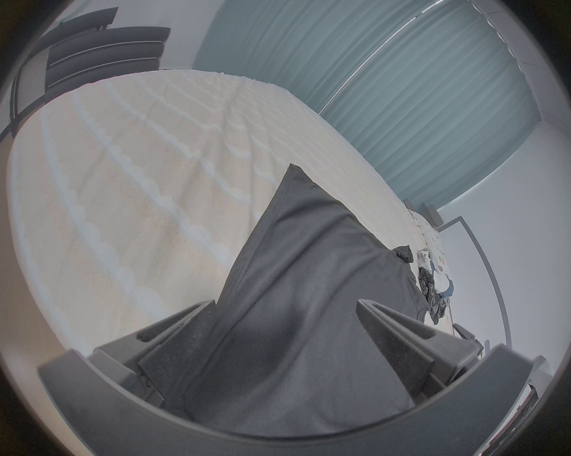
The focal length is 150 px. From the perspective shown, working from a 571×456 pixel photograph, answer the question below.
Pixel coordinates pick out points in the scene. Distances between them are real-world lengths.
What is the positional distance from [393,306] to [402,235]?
488 mm

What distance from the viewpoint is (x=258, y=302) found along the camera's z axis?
0.451 feet

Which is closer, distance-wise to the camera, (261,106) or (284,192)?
(284,192)

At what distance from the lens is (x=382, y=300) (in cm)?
26.0

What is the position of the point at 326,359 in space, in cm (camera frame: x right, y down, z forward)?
(4.9, 15.4, 14.2)

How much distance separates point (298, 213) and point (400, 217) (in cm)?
87.0

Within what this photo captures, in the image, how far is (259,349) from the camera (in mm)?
115

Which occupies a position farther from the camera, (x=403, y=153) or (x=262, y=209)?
(x=403, y=153)

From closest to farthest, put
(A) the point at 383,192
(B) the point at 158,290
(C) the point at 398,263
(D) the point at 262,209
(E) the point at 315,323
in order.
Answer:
(B) the point at 158,290 < (E) the point at 315,323 < (D) the point at 262,209 < (C) the point at 398,263 < (A) the point at 383,192

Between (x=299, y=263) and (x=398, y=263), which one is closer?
(x=299, y=263)

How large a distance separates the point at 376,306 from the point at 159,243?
6.78 inches

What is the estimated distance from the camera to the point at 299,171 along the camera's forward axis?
29.9 centimetres

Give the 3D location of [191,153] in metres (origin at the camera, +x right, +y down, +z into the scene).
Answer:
(-0.130, -0.104, 0.181)

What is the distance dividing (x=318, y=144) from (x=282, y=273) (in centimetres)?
51.0

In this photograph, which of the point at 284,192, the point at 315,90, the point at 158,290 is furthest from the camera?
the point at 315,90

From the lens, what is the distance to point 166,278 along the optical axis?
0.352 feet

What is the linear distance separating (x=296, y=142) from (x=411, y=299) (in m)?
0.580

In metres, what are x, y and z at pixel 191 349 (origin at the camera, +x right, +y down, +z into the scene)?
(-0.050, 0.065, 0.061)

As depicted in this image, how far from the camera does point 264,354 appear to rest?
115 mm

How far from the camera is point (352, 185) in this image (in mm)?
489

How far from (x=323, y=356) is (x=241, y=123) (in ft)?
1.409

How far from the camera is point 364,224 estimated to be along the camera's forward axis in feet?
1.268

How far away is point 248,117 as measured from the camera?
33.0cm
